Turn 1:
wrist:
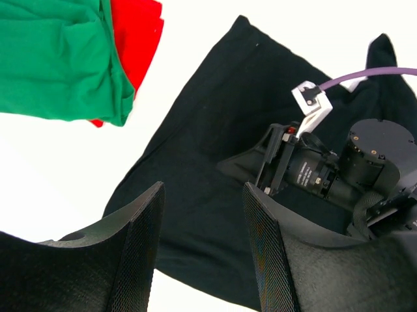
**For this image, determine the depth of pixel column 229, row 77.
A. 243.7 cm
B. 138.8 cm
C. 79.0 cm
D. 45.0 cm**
D. 45.0 cm

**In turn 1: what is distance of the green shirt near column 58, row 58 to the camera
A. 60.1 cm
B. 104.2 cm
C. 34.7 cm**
C. 34.7 cm

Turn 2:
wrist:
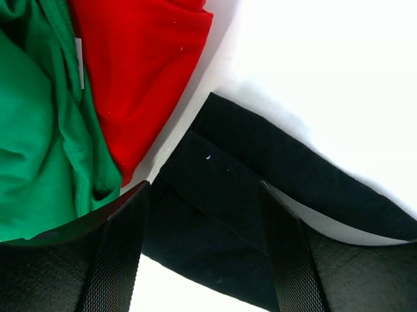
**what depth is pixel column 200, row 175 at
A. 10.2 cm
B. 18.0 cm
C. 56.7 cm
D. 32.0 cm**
B. 18.0 cm

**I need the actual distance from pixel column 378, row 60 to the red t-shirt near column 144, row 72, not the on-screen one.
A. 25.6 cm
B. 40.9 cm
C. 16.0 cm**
C. 16.0 cm

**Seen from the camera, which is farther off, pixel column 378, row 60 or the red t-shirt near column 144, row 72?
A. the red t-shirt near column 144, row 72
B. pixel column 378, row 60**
B. pixel column 378, row 60

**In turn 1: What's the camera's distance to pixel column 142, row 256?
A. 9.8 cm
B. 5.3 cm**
A. 9.8 cm

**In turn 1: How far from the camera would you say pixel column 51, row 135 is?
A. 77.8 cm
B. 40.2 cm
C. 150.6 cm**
B. 40.2 cm

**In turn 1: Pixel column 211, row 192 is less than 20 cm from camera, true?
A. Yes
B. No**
B. No

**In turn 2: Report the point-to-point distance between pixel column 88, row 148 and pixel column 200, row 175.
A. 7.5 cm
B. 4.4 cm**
A. 7.5 cm

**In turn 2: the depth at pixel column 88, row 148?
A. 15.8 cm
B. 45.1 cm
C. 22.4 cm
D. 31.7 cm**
A. 15.8 cm

